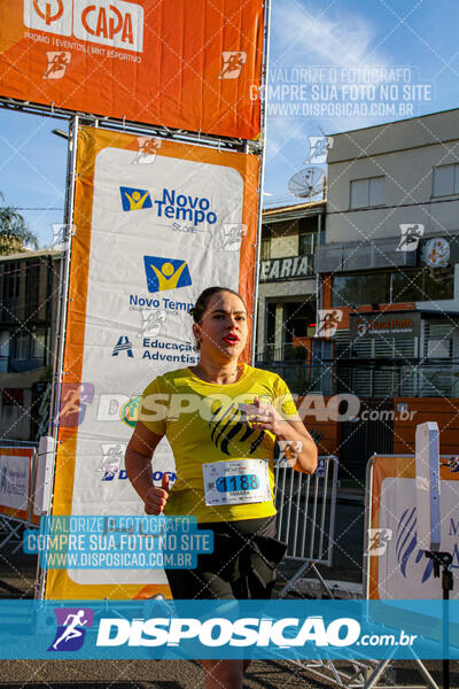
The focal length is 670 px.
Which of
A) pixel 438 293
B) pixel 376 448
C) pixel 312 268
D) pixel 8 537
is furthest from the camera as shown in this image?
pixel 312 268

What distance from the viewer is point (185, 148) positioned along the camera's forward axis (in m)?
5.46

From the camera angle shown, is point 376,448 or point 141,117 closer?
point 141,117

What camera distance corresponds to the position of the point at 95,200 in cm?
514

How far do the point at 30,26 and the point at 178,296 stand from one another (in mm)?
2268

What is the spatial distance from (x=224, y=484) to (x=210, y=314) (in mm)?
767

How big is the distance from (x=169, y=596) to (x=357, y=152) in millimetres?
25246

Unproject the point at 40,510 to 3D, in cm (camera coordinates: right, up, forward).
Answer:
(-137, -120, 486)

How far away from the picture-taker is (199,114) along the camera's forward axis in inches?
218

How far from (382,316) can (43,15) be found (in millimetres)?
21321

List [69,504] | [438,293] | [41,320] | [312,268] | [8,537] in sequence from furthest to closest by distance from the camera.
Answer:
[41,320] → [312,268] → [438,293] → [8,537] → [69,504]

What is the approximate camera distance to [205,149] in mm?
5527

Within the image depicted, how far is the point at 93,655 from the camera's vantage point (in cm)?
445

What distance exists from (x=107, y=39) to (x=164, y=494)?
3.90 metres

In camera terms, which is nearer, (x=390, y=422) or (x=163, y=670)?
(x=163, y=670)

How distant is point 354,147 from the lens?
2789 cm

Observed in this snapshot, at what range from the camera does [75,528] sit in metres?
4.98

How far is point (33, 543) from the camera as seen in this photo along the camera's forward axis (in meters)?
5.65

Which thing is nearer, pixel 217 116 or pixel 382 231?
pixel 217 116

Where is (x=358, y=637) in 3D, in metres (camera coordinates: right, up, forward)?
(0.86, -1.96, 4.50)

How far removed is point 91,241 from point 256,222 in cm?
143

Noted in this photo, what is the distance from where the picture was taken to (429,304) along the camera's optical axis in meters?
24.7

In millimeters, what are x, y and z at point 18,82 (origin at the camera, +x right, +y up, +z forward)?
(-1549, 1929, 4938)
